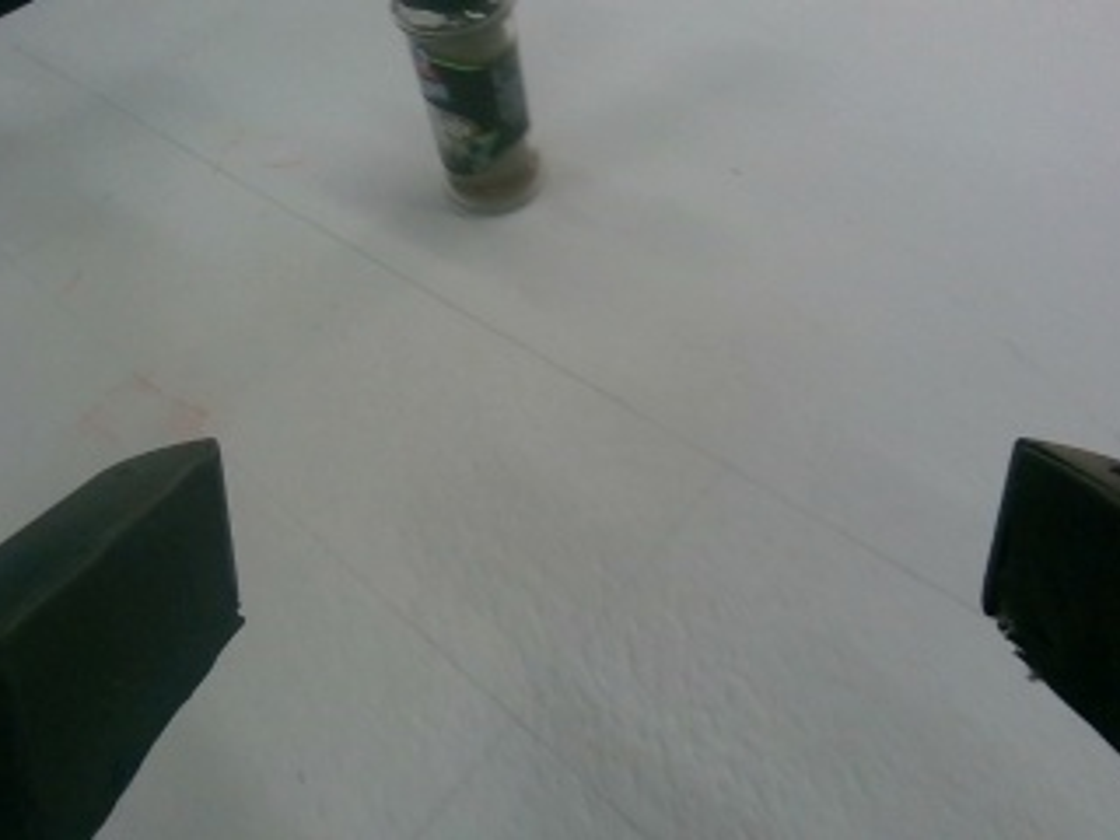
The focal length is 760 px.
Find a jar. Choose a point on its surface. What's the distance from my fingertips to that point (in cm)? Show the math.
Where the fingertips would meet: at (598, 463), depth ≈ 11.2 cm
Jar: at (474, 131), depth ≈ 27.2 cm
Forward = object depth - fingertip depth = 27.2 - 11.2 = 16.0 cm
Right of the fingertips ≈ -3.2 cm
Down from the fingertips ≈ -11.0 cm
Straight-line distance = √(forward² + right² + down²) = √(16.0² + (-3.2)² + (-11.0)²) = 19.7 cm
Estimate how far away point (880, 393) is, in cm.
23.1
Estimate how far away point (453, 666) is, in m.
0.201
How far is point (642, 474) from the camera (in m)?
0.227
